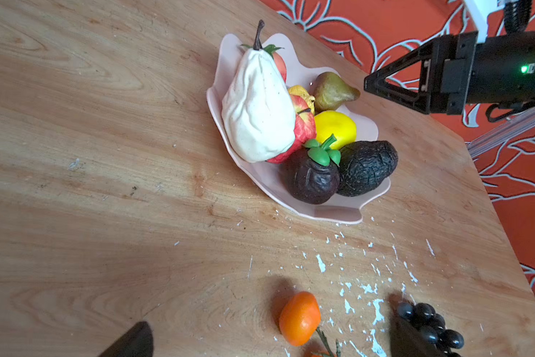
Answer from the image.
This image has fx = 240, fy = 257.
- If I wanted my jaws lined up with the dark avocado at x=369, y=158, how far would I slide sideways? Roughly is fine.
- right: 11 centimeters
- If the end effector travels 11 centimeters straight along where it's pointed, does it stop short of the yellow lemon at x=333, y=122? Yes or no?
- yes
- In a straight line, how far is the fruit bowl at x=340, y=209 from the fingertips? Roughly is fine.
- 20 centimeters
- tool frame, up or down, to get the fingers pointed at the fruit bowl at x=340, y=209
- down
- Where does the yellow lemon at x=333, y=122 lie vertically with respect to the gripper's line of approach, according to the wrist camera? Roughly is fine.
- up: 3 centimeters
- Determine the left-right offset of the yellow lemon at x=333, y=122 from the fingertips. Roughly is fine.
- right: 8 centimeters
